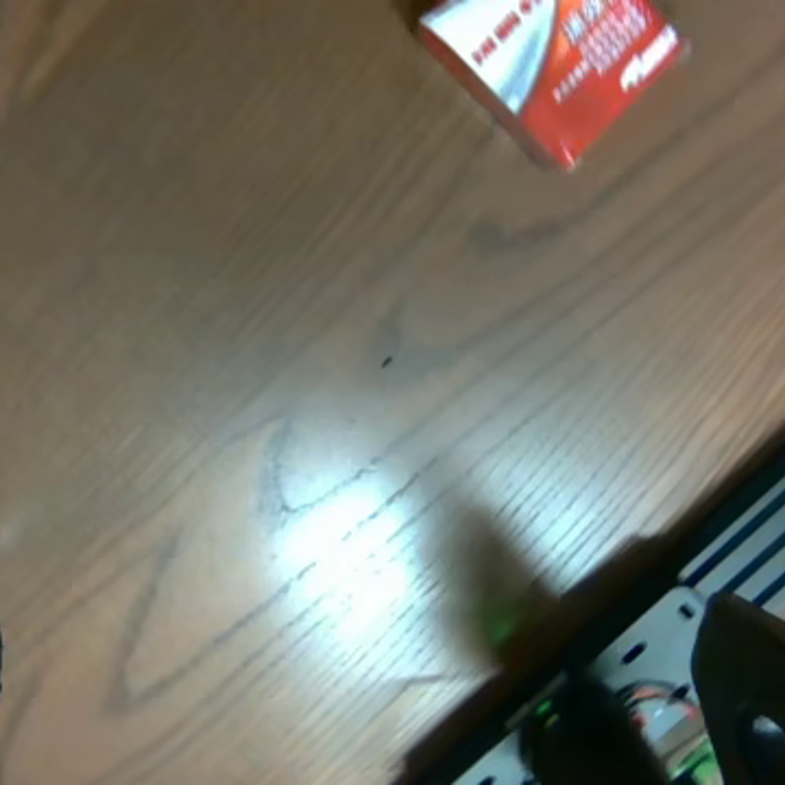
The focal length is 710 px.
The gripper should point straight at the red packet. How far must it move in each in-plane direction? Use a full sentence.
Answer:
The gripper is lined up with the red packet once it moves 8.4cm to the right and 7.3cm up.
Given the gripper's current pointing direction, how far ahead of the fingertips is the red packet? Use a full sentence.
Answer:
Depth-wise, along the approach, the red packet lies in front of the fingers by 24.3cm.
